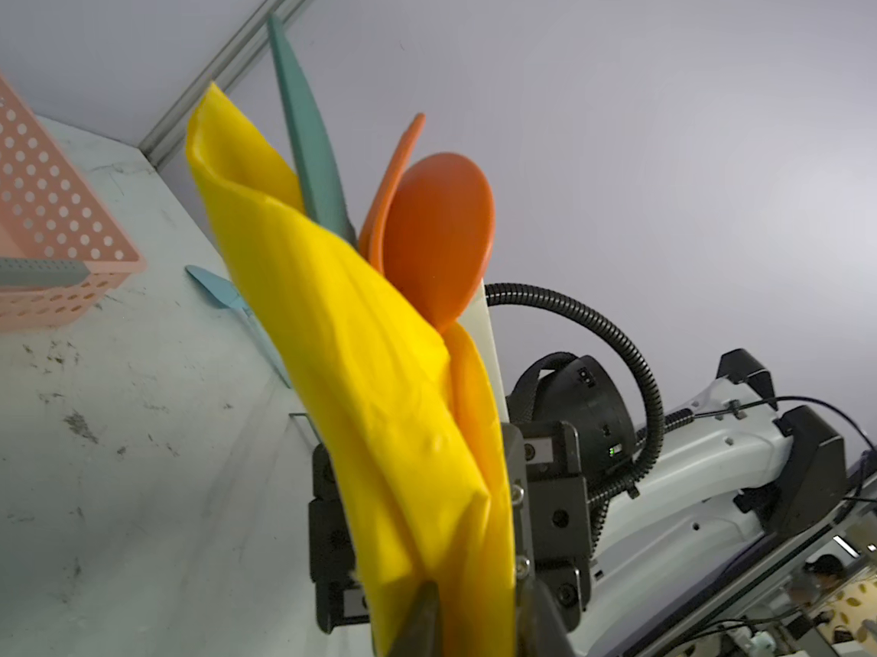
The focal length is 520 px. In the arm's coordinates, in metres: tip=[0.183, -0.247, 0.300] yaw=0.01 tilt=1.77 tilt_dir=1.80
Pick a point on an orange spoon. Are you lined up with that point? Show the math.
Orange spoon: pixel (435, 244)
Going straight down, the gripper lands at: (481, 617)
Offset right in the picture ≈ -0.053 m
Offset up in the picture ≈ 0.037 m
Picture right, in the arm's axes = (cos(yaw), sin(yaw)) = (cos(0.01), sin(0.01)) = (1.000, 0.010)
Picture up, in the arm's axes = (-sin(yaw), cos(yaw)) = (-0.010, 1.000)
Move = offset right * picture right + offset up * picture up = -0.053 * (1.000, 0.010) + 0.037 * (-0.010, 1.000) = (-0.053, 0.036) m
Goal = tip + move = (0.183, -0.247) + (-0.053, 0.036) = (0.130, -0.211) m
Length of the move = sqrt((-0.053)^2 + 0.036^2) = 0.064 m
Lined up (within 0.02 m)? 0.064 >= 0.02, so no
